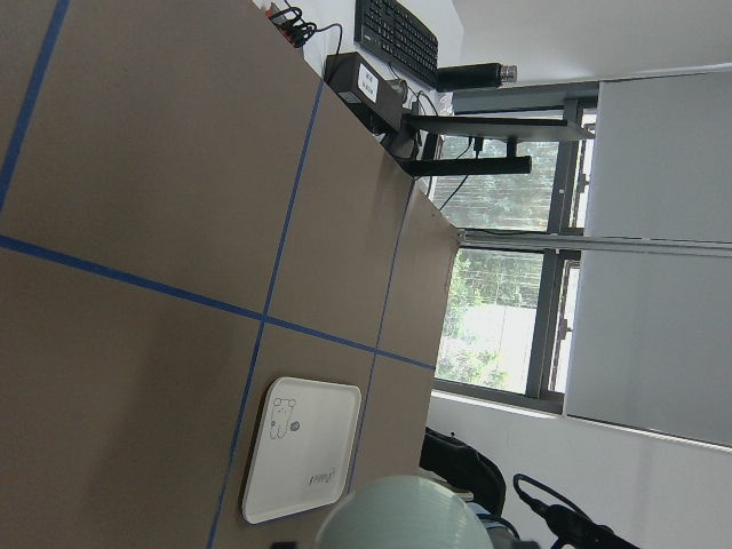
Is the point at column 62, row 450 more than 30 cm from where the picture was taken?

Yes.

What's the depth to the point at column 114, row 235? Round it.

About 56 cm.

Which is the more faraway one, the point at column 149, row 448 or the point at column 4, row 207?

The point at column 149, row 448.

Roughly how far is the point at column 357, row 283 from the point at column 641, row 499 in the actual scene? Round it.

About 186 cm.

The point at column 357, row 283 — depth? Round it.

About 103 cm.

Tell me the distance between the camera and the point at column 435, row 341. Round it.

About 145 cm.

